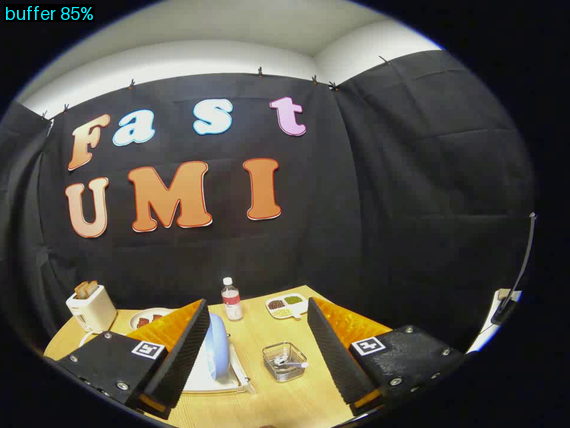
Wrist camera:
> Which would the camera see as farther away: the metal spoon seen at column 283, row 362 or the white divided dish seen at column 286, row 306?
The white divided dish
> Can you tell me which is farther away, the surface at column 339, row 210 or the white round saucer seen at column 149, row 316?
The surface at column 339, row 210
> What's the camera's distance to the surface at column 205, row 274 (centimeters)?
70.6 cm
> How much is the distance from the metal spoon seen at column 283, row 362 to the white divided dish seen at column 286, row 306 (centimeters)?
30.7 cm
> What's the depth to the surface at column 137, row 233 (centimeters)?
59.7 cm
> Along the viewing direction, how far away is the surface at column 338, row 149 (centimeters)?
92.4 cm
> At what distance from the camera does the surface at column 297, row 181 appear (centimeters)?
85.4 cm
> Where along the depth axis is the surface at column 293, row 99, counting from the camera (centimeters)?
85.5 cm
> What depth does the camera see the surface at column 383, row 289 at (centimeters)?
85.2 cm
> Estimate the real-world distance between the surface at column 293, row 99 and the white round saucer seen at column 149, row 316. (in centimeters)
130.1 cm
